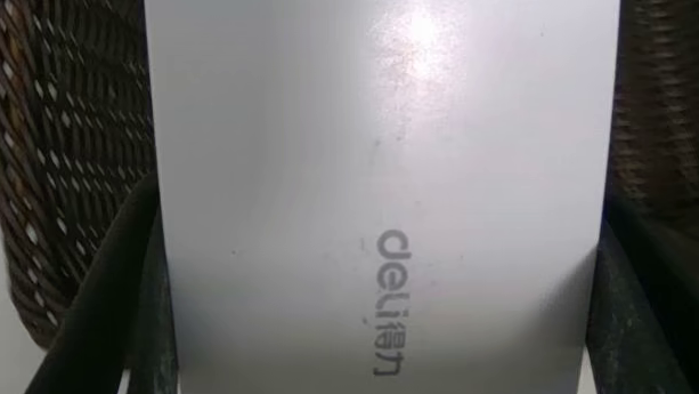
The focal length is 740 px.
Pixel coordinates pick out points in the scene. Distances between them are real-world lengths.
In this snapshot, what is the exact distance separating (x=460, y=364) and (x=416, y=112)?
0.132ft

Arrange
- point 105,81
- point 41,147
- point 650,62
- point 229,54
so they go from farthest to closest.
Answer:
point 650,62 → point 105,81 → point 41,147 → point 229,54

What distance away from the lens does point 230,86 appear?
9.8 centimetres

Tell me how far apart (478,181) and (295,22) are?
0.03 meters

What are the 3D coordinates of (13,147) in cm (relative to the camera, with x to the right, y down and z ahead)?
(-10.8, -1.6, 23.2)

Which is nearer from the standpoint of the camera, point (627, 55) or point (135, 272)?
point (135, 272)

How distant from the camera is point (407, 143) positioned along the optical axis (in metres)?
0.10

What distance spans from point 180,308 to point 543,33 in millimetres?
64

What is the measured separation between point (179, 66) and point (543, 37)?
4.9cm

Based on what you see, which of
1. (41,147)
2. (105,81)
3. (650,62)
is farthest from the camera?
(650,62)

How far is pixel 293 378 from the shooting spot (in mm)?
112

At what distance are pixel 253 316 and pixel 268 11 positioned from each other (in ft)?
0.14

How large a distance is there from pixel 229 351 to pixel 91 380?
2.8 cm

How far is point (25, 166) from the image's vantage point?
0.23 m

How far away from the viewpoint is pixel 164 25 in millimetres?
95

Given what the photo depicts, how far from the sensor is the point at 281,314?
0.357 feet

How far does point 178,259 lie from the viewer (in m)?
0.10

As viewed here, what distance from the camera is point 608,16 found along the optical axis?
0.10 meters

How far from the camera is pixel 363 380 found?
4.47 inches

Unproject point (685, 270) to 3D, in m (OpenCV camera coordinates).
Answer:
(0.046, 0.010, 0.103)

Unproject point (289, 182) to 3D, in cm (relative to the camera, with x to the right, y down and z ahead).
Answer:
(-0.9, -0.2, 10.3)

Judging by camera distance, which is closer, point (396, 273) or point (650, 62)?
point (396, 273)

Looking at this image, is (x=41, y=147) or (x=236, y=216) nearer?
(x=236, y=216)
